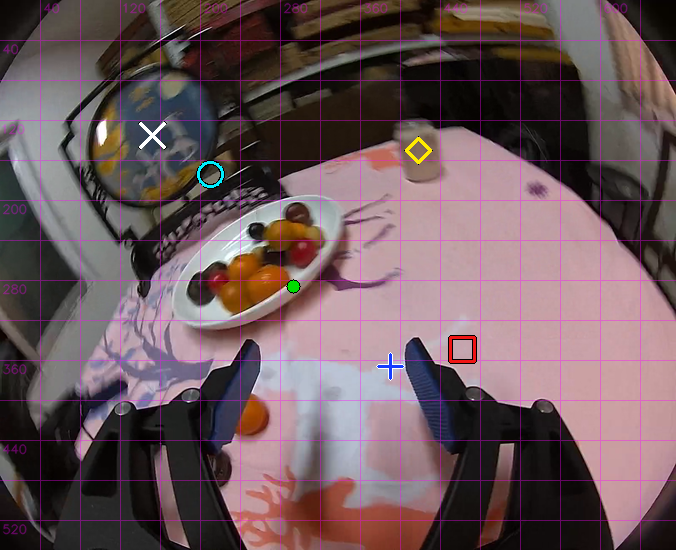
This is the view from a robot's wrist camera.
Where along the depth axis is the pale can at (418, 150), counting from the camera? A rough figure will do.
Somewhere near 33 cm.
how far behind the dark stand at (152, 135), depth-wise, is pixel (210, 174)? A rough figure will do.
Approximately 77 cm.
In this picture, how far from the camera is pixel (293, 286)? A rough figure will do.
23 cm or so.
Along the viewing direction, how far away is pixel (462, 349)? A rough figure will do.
The camera is 16 cm from pixel (462, 349).
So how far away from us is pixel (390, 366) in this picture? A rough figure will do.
It's roughly 18 cm from the lens.
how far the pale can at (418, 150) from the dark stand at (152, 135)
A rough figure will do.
That's roughly 49 cm.
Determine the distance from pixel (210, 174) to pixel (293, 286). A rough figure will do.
Best guess: 119 cm.
